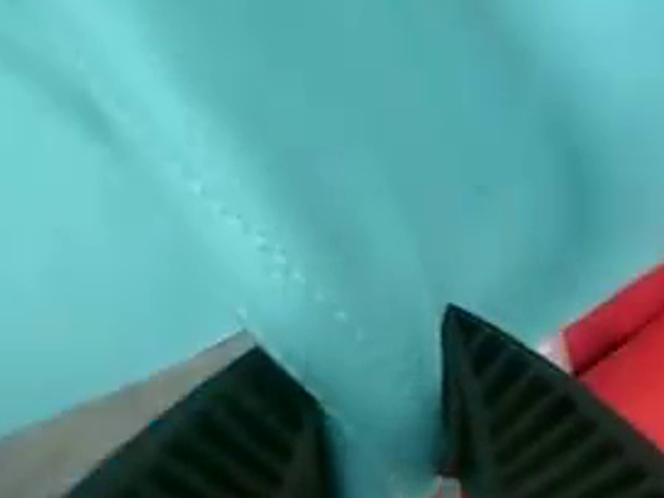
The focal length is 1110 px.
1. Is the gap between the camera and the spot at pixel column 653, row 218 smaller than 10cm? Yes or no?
no
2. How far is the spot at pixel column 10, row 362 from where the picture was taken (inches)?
around 10in
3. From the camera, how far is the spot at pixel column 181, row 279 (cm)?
around 25cm
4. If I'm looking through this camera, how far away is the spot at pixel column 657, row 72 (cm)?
around 21cm
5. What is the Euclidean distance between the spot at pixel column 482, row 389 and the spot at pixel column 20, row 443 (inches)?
around 7in
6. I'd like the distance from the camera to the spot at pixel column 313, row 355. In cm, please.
around 12cm
